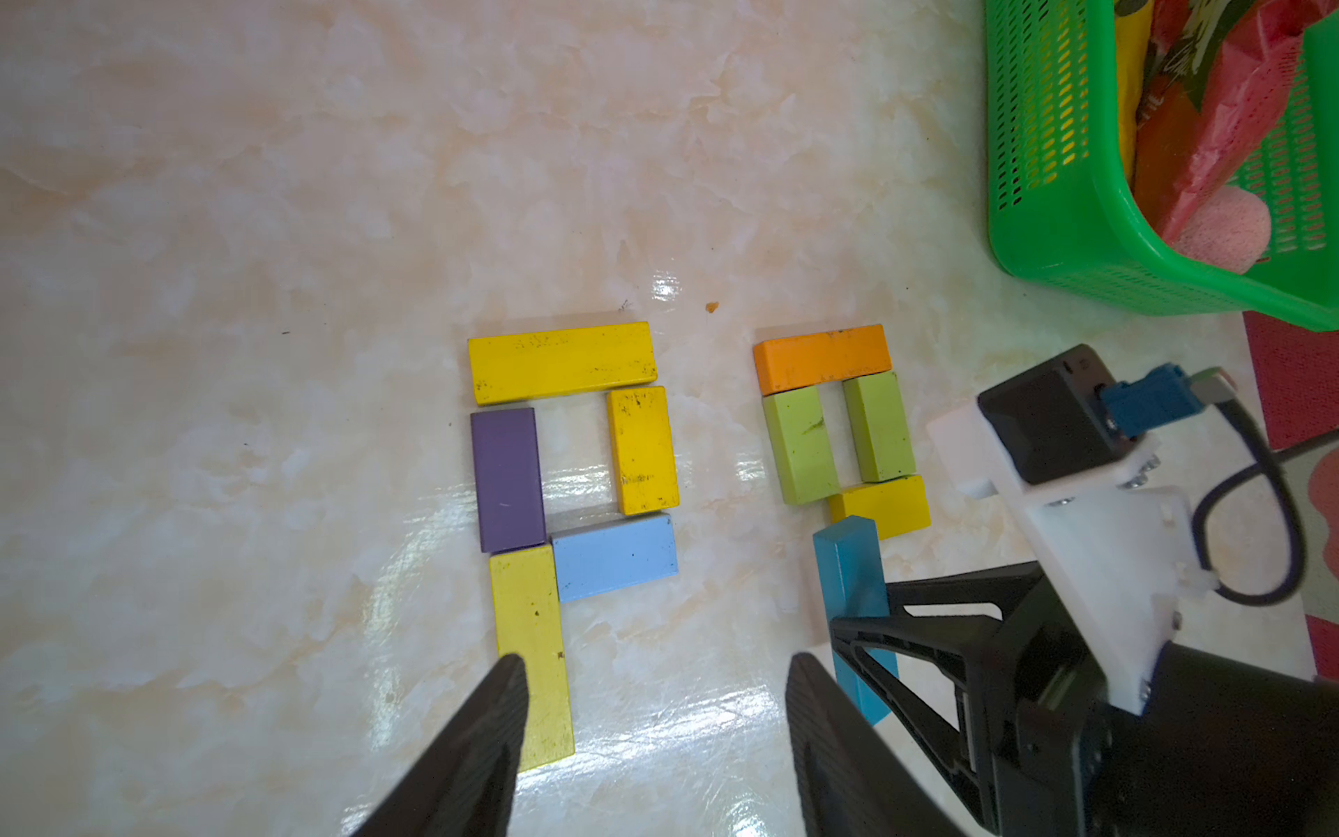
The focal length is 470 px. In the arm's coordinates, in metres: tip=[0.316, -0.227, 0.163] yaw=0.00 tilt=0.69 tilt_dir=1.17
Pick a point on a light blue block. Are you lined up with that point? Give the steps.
Light blue block: pixel (611, 556)
Going straight down, the gripper lands at: (576, 569)
Gap right in the image ~ 0.017 m
Gap up in the image ~ 0.005 m
Image right, in the arm's axes = (cos(yaw), sin(yaw)) = (cos(0.00), sin(0.00)) = (1.000, 0.000)
Image up, in the arm's axes = (-sin(yaw), cos(yaw)) = (0.000, 1.000)
Move = gap right * image right + gap up * image up = 0.017 * (1.000, 0.000) + 0.005 * (0.000, 1.000) = (0.017, 0.005) m
Goal = tip + move = (0.316, -0.227) + (0.017, 0.005) = (0.333, -0.222) m
Distance to move = sqrt(0.017**2 + 0.005**2) = 0.018 m
Lined up (within 0.02 m)? 0.018 < 0.02, so yes
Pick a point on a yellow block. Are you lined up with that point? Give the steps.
Yellow block: pixel (541, 364)
Going straight down, the gripper lands at: (576, 569)
Gap right in the image ~ -0.019 m
Gap up in the image ~ 0.091 m
Image right, in the arm's axes = (cos(yaw), sin(yaw)) = (cos(0.00), sin(0.00)) = (1.000, 0.000)
Image up, in the arm's axes = (-sin(yaw), cos(yaw)) = (0.000, 1.000)
Move = gap right * image right + gap up * image up = -0.019 * (1.000, 0.000) + 0.091 * (0.000, 1.000) = (-0.019, 0.091) m
Goal = tip + move = (0.316, -0.227) + (-0.019, 0.091) = (0.297, -0.136) m
Distance to move = sqrt((-0.019)**2 + 0.091**2) = 0.093 m
Lined up (within 0.02 m)? 0.093 >= 0.02, so no
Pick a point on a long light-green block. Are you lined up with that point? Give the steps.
Long light-green block: pixel (802, 448)
Going straight down, the gripper lands at: (576, 569)
Gap right in the image ~ 0.126 m
Gap up in the image ~ 0.056 m
Image right, in the arm's axes = (cos(yaw), sin(yaw)) = (cos(0.00), sin(0.00)) = (1.000, 0.000)
Image up, in the arm's axes = (-sin(yaw), cos(yaw)) = (0.000, 1.000)
Move = gap right * image right + gap up * image up = 0.126 * (1.000, 0.000) + 0.056 * (0.000, 1.000) = (0.126, 0.056) m
Goal = tip + move = (0.316, -0.227) + (0.126, 0.056) = (0.442, -0.171) m
Distance to move = sqrt(0.126**2 + 0.056**2) = 0.138 m
Lined up (within 0.02 m)? 0.138 >= 0.02, so no
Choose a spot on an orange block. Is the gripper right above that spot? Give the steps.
Orange block: pixel (834, 356)
Going straight down, the gripper lands at: (576, 569)
Gap right in the image ~ 0.151 m
Gap up in the image ~ 0.108 m
Image right, in the arm's axes = (cos(yaw), sin(yaw)) = (cos(0.00), sin(0.00)) = (1.000, 0.000)
Image up, in the arm's axes = (-sin(yaw), cos(yaw)) = (0.000, 1.000)
Move = gap right * image right + gap up * image up = 0.151 * (1.000, 0.000) + 0.108 * (0.000, 1.000) = (0.151, 0.108) m
Goal = tip + move = (0.316, -0.227) + (0.151, 0.108) = (0.467, -0.119) m
Distance to move = sqrt(0.151**2 + 0.108**2) = 0.186 m
Lined up (within 0.02 m)? 0.186 >= 0.02, so no
